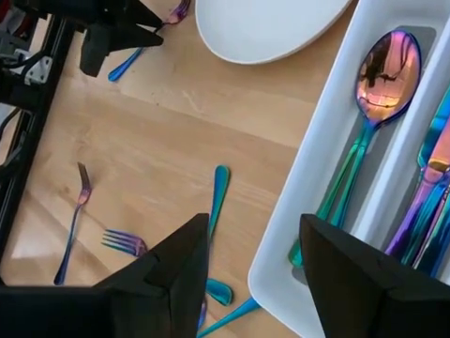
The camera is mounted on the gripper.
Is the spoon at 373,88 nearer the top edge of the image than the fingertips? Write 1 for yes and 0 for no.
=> 1
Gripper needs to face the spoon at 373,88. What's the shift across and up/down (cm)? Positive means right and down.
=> [+10.3, -3.3]
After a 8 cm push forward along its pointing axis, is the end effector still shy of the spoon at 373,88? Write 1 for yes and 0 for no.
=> 1
